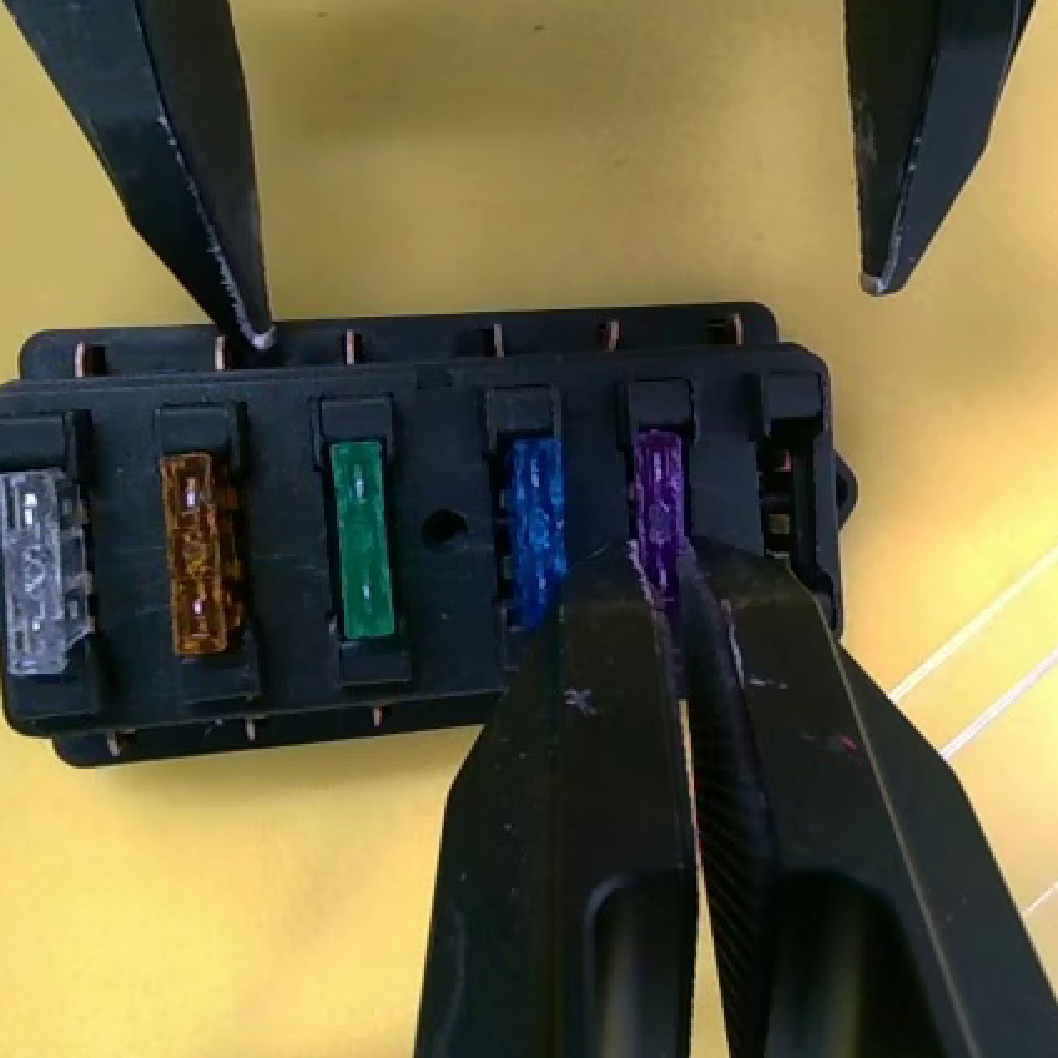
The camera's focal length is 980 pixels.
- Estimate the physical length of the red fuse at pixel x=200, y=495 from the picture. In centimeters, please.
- approx. 2.0cm
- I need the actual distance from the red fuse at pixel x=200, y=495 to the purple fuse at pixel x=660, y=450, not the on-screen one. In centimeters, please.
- approx. 4.7cm
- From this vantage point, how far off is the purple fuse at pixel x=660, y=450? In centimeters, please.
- approx. 10.4cm
